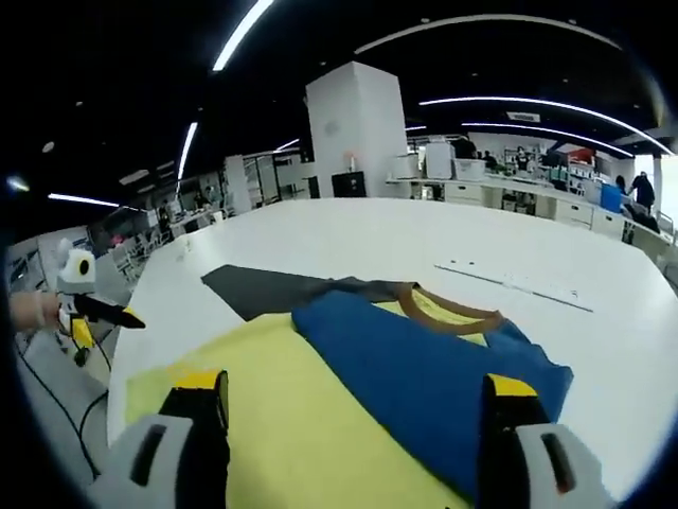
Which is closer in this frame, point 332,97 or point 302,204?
point 302,204

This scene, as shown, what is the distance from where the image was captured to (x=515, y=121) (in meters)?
3.248

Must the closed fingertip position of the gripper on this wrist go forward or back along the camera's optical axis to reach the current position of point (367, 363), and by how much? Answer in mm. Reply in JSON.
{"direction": "forward", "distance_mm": 67}

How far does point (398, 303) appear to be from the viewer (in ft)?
0.899

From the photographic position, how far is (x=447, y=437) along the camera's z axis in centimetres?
11.4

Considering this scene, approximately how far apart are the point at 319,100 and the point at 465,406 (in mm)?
3444

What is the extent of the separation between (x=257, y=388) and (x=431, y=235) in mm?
478

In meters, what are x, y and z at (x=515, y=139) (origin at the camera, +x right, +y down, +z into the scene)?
(4.029, -3.225, 3.635)

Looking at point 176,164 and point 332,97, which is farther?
point 176,164

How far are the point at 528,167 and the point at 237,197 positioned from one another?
6.724 metres

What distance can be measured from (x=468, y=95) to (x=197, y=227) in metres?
6.448

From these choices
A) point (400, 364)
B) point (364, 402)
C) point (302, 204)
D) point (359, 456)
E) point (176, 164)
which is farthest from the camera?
point (176, 164)

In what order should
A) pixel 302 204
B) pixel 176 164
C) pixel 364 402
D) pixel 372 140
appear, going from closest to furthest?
1. pixel 364 402
2. pixel 302 204
3. pixel 372 140
4. pixel 176 164

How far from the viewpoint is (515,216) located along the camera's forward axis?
0.622 meters

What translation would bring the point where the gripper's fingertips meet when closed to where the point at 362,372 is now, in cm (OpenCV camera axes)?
(0.0, 3.5, 5.7)

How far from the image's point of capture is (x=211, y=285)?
0.406 meters

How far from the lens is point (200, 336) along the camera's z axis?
256mm

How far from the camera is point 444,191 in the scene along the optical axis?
189.5cm

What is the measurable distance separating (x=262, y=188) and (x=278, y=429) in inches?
234.68

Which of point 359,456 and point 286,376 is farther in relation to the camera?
point 286,376

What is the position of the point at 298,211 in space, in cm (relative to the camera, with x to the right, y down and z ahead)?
(-26.1, -29.6, 106.4)

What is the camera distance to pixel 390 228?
59.2 centimetres

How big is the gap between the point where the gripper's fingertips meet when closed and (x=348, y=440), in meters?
0.068

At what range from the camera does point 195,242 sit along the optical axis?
867 millimetres

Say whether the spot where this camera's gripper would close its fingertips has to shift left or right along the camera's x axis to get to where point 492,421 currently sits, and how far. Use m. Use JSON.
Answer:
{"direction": "right", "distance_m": 0.042}

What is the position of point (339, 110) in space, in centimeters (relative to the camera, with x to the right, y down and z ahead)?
(-14.1, -201.1, 227.8)

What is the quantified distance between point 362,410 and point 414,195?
9.189 feet
